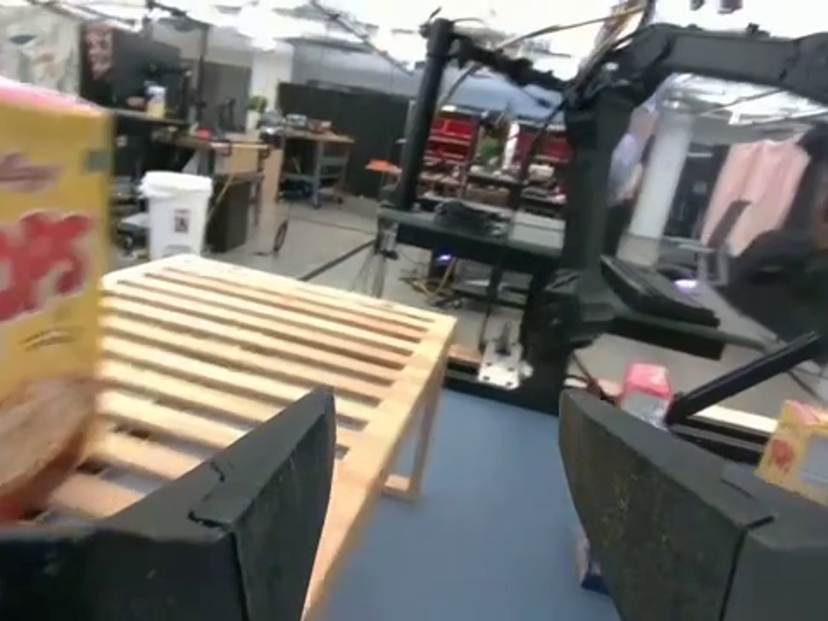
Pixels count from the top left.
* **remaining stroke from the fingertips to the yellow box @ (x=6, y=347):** 4.2 centimeters.
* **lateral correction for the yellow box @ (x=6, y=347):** Left by 11.8 centimeters.
